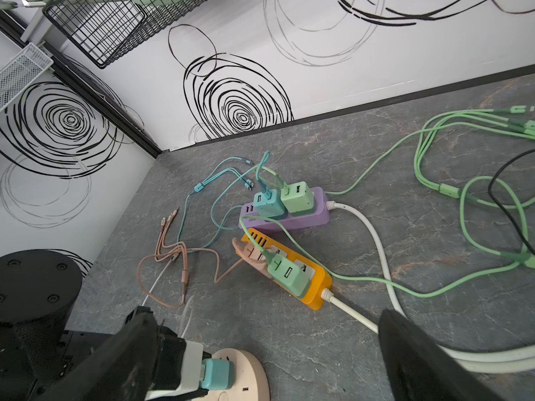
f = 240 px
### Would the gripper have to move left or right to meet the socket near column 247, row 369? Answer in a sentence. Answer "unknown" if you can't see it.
In the photo, the socket near column 247, row 369 is found to the left of the gripper.

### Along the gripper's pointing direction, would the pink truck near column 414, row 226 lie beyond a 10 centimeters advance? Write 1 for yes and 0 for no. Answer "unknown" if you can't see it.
unknown

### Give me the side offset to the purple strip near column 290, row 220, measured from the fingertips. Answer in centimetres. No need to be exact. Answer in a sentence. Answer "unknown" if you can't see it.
The lateral shift required before the jaws line up with the purple strip near column 290, row 220 is 4 centimeters to the right.

